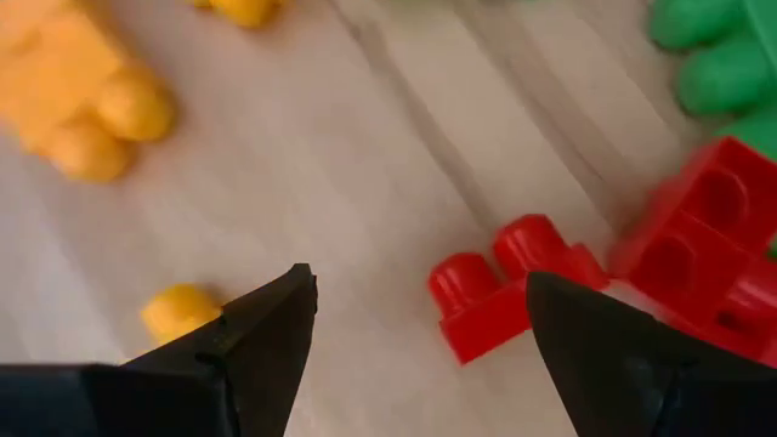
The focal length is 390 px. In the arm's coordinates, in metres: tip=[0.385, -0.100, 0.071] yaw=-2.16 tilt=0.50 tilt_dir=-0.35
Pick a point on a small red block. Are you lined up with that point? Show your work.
Small red block: pixel (511, 289)
Going straight down, the gripper lands at: (433, 285)
Gap right in the image ≈ 0.029 m
Gap up in the image ≈ -0.001 m
Image right, in the arm's axes = (cos(yaw), sin(yaw)) = (cos(-2.16), sin(-2.16)) = (-0.556, -0.831)
Image up, in the arm's axes = (-sin(yaw), cos(yaw)) = (0.831, -0.556)
Move = gap right × image right + gap up × image up = 0.029 × (-0.556, -0.831) + (-0.001) × (0.831, -0.556) = (-0.017, -0.024) m
Goal = tip + move = (0.385, -0.100) + (-0.017, -0.024) = (0.368, -0.124) m
Length of the move = √((-0.017)² + (-0.024)²) = 0.029 m
Lined up (within 0.02 m)? 0.029 ≥ 0.02, so no
